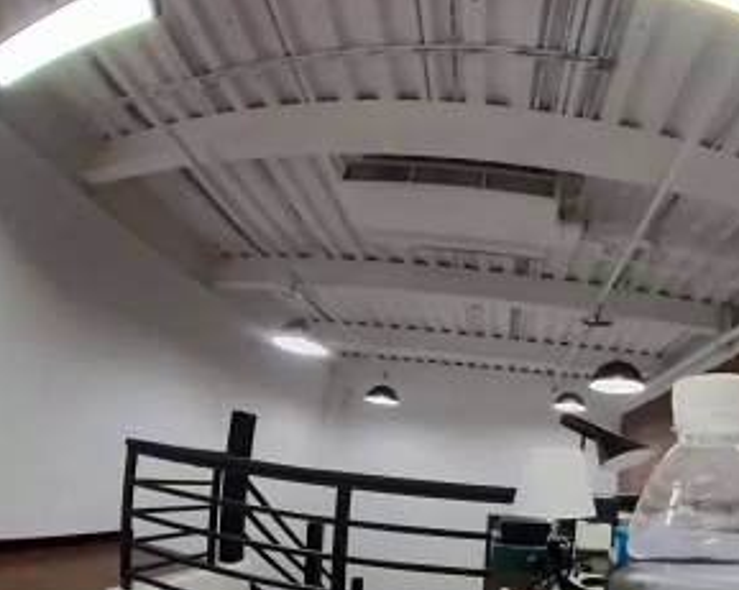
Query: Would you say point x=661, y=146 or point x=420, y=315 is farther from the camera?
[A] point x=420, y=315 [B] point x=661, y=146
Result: A
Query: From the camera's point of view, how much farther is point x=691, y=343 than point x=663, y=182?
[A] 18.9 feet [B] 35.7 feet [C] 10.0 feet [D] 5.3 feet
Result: D
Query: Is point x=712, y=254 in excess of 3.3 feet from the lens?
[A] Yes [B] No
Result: A
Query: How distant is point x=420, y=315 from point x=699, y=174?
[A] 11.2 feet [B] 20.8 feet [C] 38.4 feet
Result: A
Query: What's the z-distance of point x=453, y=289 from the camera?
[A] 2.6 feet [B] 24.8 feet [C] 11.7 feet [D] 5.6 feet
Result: C
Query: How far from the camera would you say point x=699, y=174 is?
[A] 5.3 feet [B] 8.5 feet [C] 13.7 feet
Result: A
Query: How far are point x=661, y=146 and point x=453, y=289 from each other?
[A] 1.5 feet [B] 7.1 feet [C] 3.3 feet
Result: B
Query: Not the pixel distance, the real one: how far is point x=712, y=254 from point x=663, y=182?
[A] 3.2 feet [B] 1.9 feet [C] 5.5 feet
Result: A
